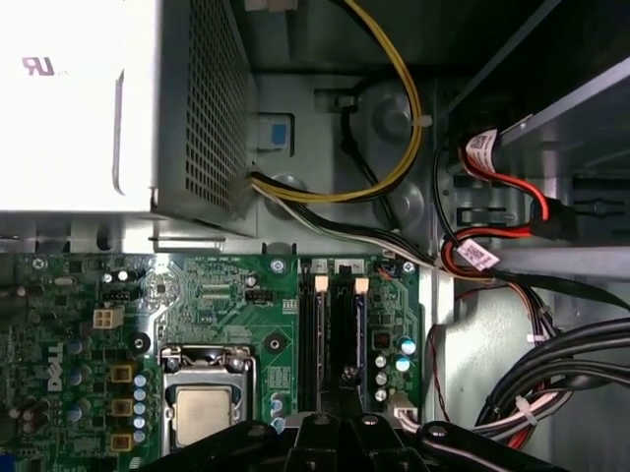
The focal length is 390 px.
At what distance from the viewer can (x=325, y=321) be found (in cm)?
20.9

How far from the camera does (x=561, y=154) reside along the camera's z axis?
0.178 metres

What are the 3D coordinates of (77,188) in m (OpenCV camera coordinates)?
(-0.047, -0.010, 0.077)

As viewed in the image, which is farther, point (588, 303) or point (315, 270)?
point (315, 270)

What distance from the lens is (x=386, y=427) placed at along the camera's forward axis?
10.8cm

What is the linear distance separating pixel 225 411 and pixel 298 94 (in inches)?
7.30

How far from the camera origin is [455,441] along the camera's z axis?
0.099 m

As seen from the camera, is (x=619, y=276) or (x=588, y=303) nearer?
(x=619, y=276)

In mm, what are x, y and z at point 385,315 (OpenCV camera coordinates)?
(39, 42, 217)

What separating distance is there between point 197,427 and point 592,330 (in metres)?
0.194

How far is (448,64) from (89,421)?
0.923 feet

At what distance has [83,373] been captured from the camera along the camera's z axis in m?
0.212

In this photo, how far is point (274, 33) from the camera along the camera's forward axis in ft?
0.617

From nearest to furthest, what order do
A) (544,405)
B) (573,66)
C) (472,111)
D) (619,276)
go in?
1. (619,276)
2. (573,66)
3. (544,405)
4. (472,111)

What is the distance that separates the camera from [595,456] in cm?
23.3

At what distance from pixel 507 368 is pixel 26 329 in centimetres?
28.0

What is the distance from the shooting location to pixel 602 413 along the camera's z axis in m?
0.235

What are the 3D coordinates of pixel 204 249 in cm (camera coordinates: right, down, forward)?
(-6.3, 0.5, 22.2)

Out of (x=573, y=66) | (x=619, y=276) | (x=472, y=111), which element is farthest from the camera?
(x=472, y=111)

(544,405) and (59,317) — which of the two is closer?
(544,405)

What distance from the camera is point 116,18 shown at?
0.254 feet

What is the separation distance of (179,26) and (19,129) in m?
0.042

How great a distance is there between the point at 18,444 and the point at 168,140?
227 mm
